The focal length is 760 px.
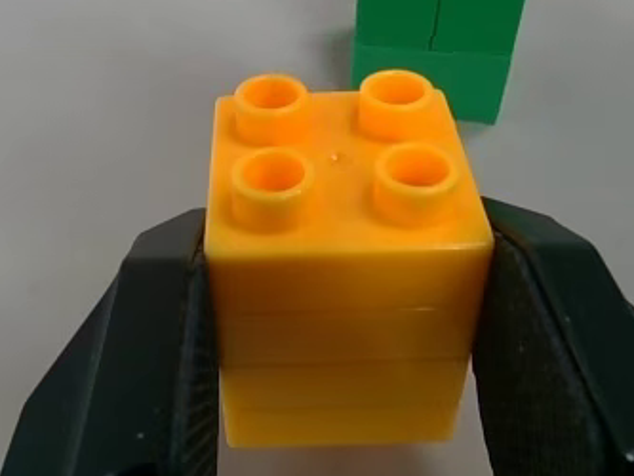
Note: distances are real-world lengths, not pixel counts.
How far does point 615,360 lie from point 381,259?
0.03 metres

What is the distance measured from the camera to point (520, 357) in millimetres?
75

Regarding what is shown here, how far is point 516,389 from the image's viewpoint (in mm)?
76

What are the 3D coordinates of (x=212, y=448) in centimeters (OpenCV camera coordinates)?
(-1.0, 2.1, 7.5)

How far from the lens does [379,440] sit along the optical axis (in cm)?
10.5

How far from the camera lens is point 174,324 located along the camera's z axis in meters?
0.07

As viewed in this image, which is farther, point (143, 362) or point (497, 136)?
point (497, 136)

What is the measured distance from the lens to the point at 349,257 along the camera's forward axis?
0.263 ft

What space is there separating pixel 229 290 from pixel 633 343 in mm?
40

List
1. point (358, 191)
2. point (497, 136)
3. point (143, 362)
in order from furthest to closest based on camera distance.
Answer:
point (497, 136)
point (358, 191)
point (143, 362)

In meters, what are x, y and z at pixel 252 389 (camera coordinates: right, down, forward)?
(-0.008, 0.019, 0.095)

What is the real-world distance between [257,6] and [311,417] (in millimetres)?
116

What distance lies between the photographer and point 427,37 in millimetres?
151

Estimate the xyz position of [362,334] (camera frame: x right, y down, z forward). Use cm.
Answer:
(0.5, 1.1, 8.8)

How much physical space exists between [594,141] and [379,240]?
0.303ft

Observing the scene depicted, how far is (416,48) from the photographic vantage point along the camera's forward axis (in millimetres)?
153

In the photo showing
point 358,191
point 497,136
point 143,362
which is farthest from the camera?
point 497,136

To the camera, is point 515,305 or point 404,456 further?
point 404,456

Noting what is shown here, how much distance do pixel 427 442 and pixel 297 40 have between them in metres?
0.10

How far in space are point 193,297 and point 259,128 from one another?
0.095ft

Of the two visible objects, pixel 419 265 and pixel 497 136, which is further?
pixel 497 136

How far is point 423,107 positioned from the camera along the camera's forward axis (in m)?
0.10

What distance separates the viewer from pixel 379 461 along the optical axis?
0.10 metres
